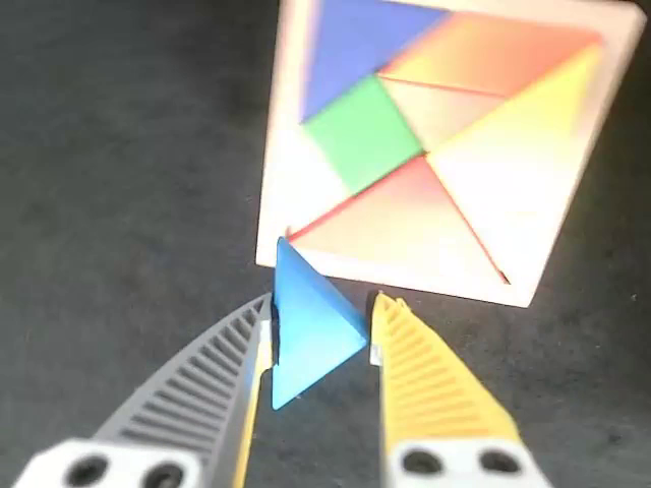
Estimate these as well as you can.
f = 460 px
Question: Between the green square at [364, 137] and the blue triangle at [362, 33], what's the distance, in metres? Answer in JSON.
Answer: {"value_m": 0.039}

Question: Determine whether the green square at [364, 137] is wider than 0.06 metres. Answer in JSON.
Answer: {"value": false}

